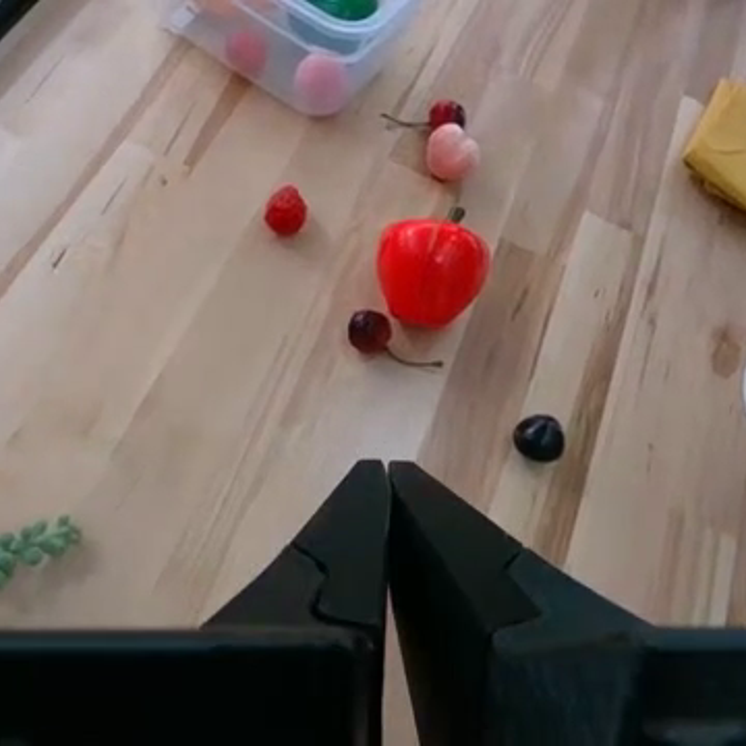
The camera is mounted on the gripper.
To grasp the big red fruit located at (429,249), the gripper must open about 55 millimetres.
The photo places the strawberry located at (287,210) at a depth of 362 millimetres.
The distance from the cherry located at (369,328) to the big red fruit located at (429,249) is 49 millimetres.
